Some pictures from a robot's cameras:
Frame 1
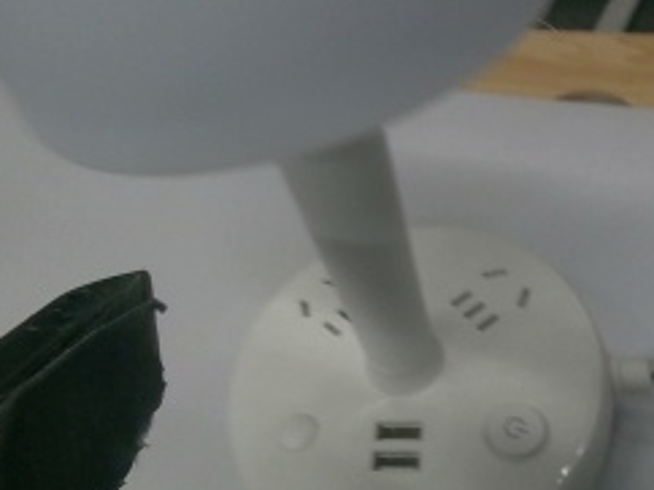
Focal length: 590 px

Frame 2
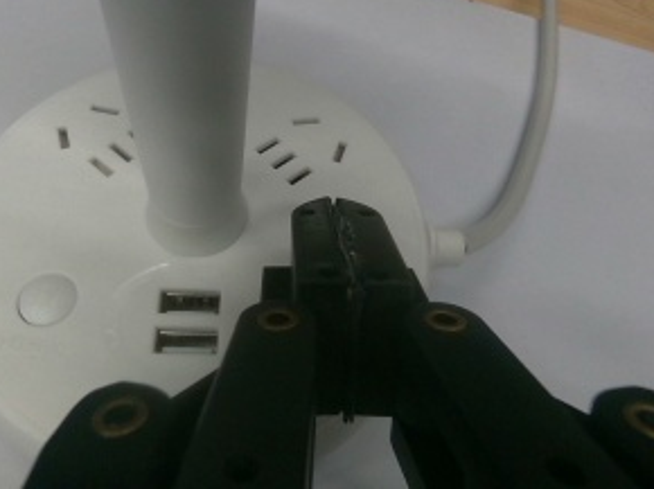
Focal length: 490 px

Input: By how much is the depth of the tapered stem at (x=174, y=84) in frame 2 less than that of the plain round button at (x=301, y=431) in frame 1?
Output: 9.8 centimetres
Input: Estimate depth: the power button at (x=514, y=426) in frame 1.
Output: 15.8 centimetres
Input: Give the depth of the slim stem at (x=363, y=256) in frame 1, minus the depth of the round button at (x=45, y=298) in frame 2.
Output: 2.8 centimetres
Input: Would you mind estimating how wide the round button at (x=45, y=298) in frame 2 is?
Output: 1.2 centimetres
